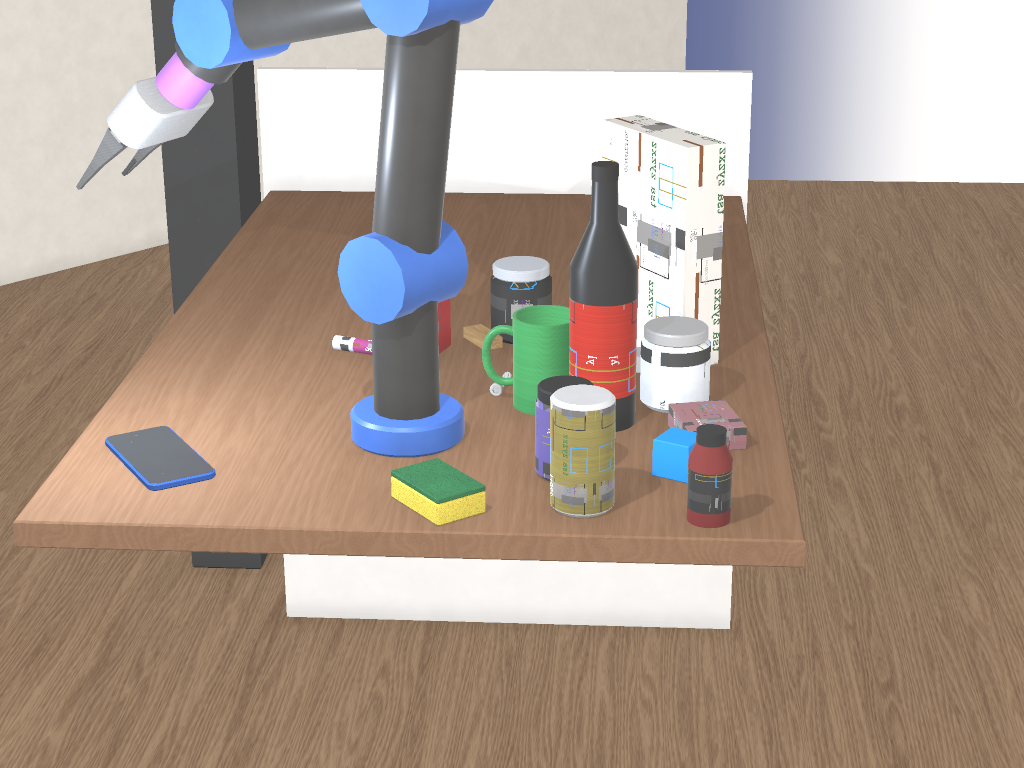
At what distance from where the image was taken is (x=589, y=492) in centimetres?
183.3

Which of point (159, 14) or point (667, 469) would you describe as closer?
point (667, 469)

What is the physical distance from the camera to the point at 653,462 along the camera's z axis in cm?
193.9

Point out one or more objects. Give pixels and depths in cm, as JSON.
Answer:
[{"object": "block", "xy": [673, 454], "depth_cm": 192.2}]

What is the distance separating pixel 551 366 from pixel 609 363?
0.283 ft

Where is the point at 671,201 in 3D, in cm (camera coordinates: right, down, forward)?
(19.2, -22.0, 219.8)

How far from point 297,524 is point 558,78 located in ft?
4.456

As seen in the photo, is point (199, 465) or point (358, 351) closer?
point (199, 465)

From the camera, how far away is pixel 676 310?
2231mm

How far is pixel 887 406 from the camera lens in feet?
14.337

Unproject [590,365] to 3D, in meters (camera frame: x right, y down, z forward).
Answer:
(0.088, -0.021, 2.034)

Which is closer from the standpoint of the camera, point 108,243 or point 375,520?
point 375,520

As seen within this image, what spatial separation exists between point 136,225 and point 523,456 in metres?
3.851

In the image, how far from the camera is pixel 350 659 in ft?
10.589

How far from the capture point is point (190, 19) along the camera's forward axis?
2.074 meters

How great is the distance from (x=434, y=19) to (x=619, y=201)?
546mm

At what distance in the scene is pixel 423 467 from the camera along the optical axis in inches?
74.48

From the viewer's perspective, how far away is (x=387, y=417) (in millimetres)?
2010
